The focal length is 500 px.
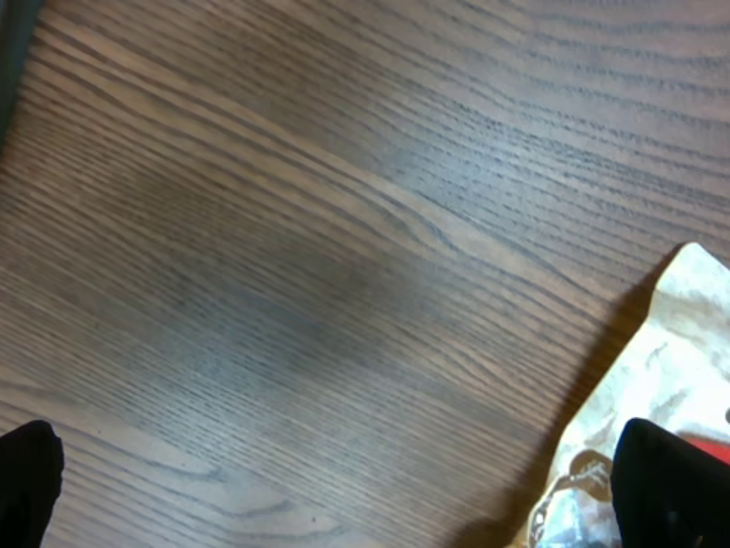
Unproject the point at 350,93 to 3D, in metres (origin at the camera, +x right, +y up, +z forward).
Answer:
(-0.006, 0.074, 0.204)

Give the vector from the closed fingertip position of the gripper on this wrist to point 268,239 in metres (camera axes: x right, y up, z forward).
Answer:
(-0.033, 0.049, 0.122)

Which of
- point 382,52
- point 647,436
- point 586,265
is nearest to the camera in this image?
point 647,436

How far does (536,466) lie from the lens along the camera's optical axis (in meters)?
0.245

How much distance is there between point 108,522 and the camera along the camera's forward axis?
247 millimetres

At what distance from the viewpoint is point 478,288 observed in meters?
0.225

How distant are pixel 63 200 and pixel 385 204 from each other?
5.65 inches

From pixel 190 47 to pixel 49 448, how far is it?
0.551ft

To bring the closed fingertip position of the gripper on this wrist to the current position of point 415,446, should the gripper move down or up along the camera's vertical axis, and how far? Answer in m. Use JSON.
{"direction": "down", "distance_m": 0.049}

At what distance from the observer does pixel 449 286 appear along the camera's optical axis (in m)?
0.224

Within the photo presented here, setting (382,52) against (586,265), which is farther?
(586,265)

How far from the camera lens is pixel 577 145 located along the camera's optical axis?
212 millimetres

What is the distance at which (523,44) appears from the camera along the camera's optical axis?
203mm

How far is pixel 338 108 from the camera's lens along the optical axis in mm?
206

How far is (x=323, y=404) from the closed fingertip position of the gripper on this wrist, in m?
0.143

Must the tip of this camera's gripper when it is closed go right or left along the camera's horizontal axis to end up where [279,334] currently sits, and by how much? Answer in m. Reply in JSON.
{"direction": "left", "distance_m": 0.030}

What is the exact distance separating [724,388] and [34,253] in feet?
0.982

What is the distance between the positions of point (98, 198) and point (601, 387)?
235 millimetres

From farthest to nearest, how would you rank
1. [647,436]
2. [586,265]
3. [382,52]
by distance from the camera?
[586,265] > [382,52] > [647,436]

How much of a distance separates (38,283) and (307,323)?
5.02 inches

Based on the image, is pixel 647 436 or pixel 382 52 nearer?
pixel 647 436

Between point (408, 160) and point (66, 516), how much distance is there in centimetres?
25.1

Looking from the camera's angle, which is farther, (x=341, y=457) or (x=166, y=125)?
(x=341, y=457)

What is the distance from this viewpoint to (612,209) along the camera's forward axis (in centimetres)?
21.9

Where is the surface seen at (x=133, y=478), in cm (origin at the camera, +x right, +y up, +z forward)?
(-11.9, -10.5, 24.1)

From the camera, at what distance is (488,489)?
0.812 ft

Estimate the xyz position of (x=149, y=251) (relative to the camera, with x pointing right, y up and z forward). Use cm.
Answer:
(-9.7, 1.0, 21.6)
